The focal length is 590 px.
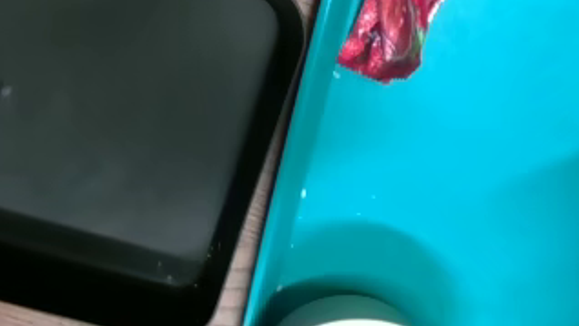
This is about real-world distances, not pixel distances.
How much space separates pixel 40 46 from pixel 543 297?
0.314 metres

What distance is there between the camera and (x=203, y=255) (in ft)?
1.097

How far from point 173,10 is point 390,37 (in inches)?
4.20

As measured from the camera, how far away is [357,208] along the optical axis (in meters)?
0.329

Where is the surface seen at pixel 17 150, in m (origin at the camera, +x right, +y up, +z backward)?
(-0.142, 0.007, -0.309)

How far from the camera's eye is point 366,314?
317 mm

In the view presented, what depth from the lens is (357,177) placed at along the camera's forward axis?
32.3cm

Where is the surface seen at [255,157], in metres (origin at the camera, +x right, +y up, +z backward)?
(-0.017, 0.003, -0.312)

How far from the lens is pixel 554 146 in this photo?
32.4 cm

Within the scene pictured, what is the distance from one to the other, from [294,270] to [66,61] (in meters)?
0.166

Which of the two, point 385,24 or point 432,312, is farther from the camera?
point 432,312

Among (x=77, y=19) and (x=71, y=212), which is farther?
(x=71, y=212)

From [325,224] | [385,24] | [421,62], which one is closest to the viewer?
[385,24]

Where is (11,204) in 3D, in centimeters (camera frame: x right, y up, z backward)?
(-14.9, -2.2, -31.9)

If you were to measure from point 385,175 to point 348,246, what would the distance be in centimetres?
4.6

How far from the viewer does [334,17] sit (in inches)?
11.33

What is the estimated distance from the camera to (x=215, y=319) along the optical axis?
349 millimetres

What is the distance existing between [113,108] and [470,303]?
232 millimetres

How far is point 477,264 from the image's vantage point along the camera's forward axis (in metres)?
0.344

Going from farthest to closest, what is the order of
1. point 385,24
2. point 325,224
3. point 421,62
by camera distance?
point 325,224 > point 421,62 > point 385,24

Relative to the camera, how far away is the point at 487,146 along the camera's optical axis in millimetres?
322

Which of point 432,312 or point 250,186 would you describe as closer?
point 250,186

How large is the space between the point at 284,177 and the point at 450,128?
93 mm
